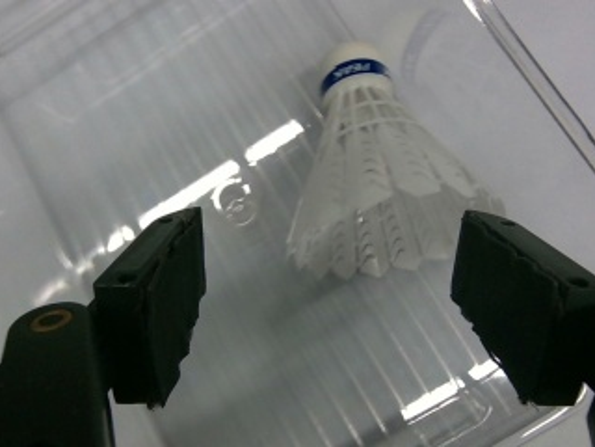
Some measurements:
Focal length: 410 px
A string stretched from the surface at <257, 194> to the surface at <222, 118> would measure 4 cm.
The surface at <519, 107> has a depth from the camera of 16 cm.
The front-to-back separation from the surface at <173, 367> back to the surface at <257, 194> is 8 cm.
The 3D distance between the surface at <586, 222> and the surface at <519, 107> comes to 5 cm.
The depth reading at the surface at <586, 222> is 15 cm.
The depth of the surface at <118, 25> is 18 cm.
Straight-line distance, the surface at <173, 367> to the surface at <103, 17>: 17 cm.
